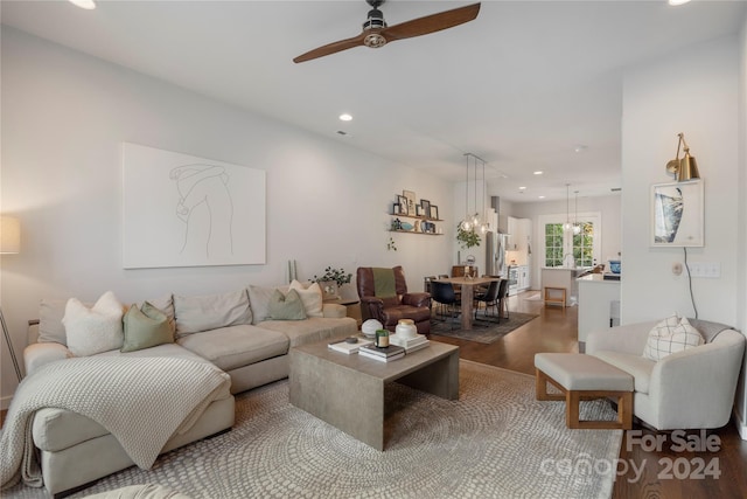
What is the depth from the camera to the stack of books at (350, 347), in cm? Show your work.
Edge pixels: (330, 349), (371, 341)
Real span across the line of sight ≈ 32.9 cm
Span in pixels = √((371 − 330)² + (349 − 341)²) = 42 px
Focal length ≈ 350 px
Depth = focal length × real span ÷ span in pixels = 350 × 32.9 ÷ 42 = 274.2 cm
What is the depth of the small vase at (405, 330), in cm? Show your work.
Edge pixels: (394, 332), (417, 332)
Real span across the line of sight ≈ 18.3 cm
Span in pixels = 417 − 394 = 23 px
Depth = focal length × real span ÷ span in pixels = 350 × 18.3 ÷ 23 = 278.5 cm
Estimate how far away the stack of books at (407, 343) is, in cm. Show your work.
Edge pixels: (389, 342), (429, 343)
Real span across the line of sight ≈ 31.3 cm
Span in pixels = √((429 − 389)² + (343 − 342)²) = 40 px
Depth = focal length × real span ÷ span in pixels = 350 × 31.3 ÷ 40 = 273.9 cm
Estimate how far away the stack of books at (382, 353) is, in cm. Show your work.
Edge pixels: (357, 352), (405, 354)
Real span across the line of sight ≈ 35.2 cm
Span in pixels = √((405 − 357)² + (354 − 352)²) = 48 px
Depth = focal length × real span ÷ span in pixels = 350 × 35.2 ÷ 48 = 256.7 cm
